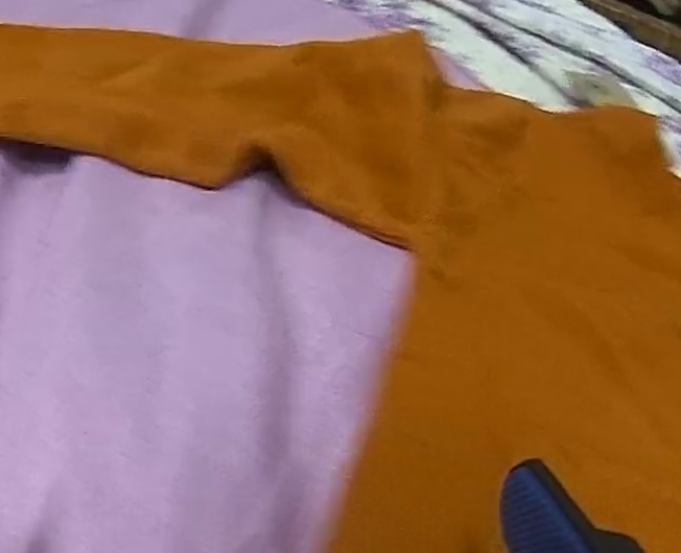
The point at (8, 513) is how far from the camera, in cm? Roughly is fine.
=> 14 centimetres or so.
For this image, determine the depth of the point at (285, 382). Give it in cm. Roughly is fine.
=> It's 19 centimetres away.
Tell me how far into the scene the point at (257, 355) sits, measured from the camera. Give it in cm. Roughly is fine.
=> Maybe 19 centimetres.
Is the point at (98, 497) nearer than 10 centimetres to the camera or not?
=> no
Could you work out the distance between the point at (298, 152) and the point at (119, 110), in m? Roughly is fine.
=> Estimated: 0.08 metres.
